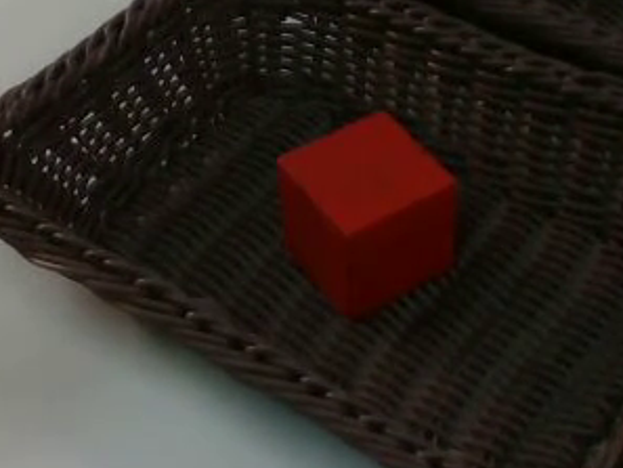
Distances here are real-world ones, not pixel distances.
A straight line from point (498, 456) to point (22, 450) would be 6.8 inches long.
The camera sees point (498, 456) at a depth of 17.1 inches.
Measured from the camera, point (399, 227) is 18.2 inches away.
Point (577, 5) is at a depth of 23.9 inches.
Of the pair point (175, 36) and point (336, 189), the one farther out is point (175, 36).
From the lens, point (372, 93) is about 22.0 inches away.
